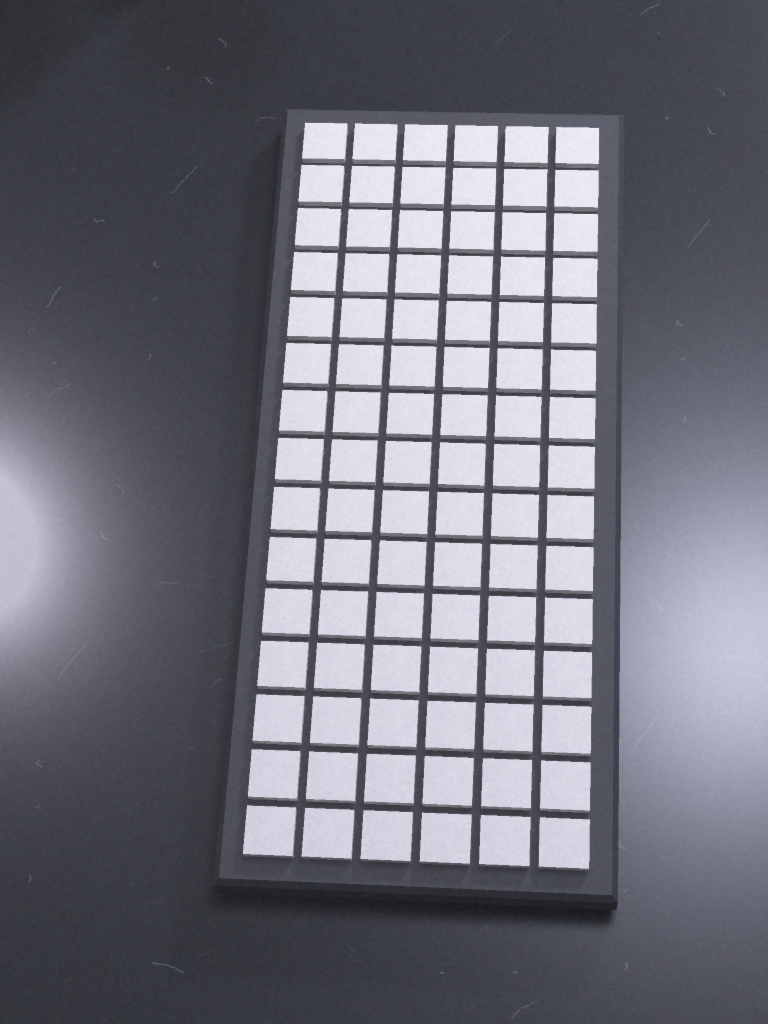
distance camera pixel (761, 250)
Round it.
74 centimeters.
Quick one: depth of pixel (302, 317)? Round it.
72 centimeters.
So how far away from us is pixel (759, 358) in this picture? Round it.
72 centimeters.
